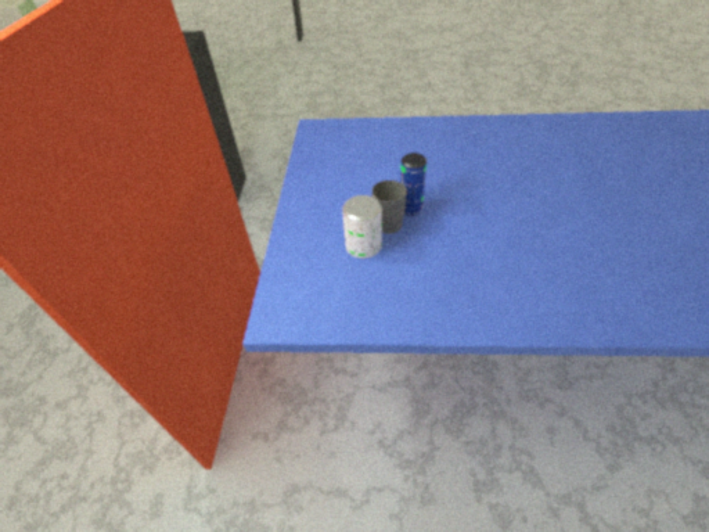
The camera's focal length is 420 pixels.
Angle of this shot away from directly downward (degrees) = 42
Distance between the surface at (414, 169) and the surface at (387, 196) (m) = 0.092
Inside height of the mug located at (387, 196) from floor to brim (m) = 0.090
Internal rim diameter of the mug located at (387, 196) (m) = 0.068
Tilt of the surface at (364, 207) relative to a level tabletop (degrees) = 0
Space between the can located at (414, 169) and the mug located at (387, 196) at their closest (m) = 0.009
